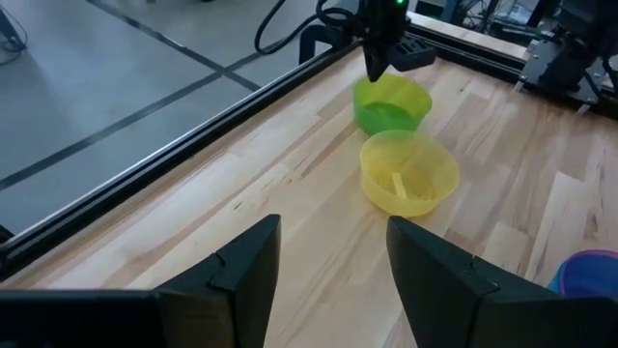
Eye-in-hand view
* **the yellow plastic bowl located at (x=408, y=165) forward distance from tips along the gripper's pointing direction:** 30.5 cm.
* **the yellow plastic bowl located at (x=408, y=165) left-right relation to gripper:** Right.
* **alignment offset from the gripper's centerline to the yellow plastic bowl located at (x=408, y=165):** 12.0 cm to the right, then 7.4 cm down.
